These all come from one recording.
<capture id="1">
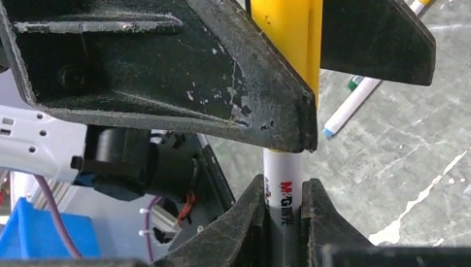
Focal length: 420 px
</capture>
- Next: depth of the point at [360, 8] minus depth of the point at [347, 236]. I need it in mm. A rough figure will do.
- The point at [360, 8] is 35 millimeters farther back.
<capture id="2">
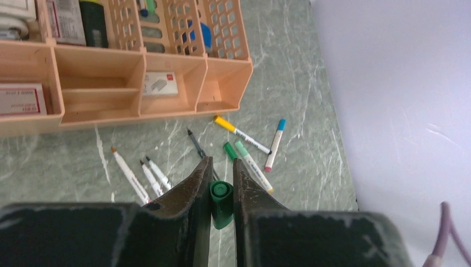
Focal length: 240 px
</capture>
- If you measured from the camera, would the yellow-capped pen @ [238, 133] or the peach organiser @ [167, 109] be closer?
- The peach organiser is the nearer one.
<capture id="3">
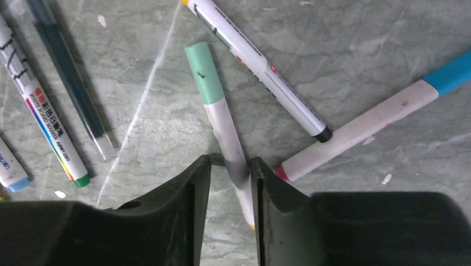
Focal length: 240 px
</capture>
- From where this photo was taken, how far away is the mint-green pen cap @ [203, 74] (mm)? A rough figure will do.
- About 123 millimeters.
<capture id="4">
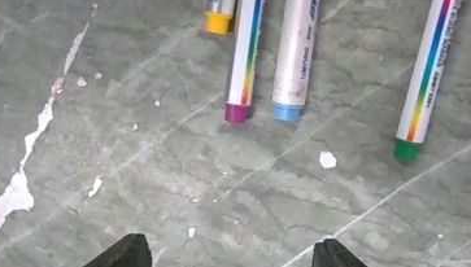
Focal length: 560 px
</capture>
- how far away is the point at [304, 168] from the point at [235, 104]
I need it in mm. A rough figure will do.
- About 39 millimeters apart.
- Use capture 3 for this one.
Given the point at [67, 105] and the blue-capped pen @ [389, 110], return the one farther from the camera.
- The point at [67, 105], by depth.
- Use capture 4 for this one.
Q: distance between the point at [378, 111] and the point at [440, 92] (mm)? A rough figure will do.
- 25 millimeters or so.
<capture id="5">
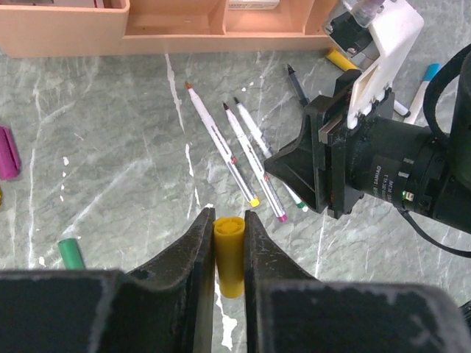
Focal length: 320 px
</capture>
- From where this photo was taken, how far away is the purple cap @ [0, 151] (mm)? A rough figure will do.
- Somewhere near 238 millimeters.
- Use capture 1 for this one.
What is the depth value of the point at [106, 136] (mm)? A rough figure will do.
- Looks like 465 millimeters.
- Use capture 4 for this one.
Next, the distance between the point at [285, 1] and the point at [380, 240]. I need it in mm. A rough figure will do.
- Roughly 105 millimeters in a straight line.
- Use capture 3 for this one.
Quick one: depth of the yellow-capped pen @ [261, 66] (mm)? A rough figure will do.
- Maybe 118 millimeters.
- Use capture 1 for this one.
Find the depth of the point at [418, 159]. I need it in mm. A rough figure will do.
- Approximately 322 millimeters.
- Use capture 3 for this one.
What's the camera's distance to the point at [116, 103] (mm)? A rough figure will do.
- Roughly 142 millimeters from the viewpoint.
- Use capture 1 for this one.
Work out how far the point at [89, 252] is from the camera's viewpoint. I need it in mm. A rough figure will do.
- Estimated at 690 millimeters.
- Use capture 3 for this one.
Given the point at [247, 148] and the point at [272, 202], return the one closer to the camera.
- The point at [272, 202] is closest.
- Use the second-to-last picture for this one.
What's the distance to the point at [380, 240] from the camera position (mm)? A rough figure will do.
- The point at [380, 240] sits about 231 millimeters away.
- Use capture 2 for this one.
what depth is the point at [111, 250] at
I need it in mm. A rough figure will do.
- Estimated at 30 millimeters.
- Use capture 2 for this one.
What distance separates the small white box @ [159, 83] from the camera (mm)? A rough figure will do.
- The camera is 311 millimeters from the small white box @ [159, 83].
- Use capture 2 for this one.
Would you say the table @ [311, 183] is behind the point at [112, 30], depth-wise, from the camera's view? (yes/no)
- Yes.
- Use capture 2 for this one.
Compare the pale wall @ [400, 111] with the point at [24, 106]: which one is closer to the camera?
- That would be the point at [24, 106].
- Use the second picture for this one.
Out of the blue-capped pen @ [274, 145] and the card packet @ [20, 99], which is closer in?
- The card packet is nearer the lens.
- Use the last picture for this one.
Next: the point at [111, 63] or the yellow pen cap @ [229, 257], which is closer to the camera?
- The yellow pen cap @ [229, 257], it seems.
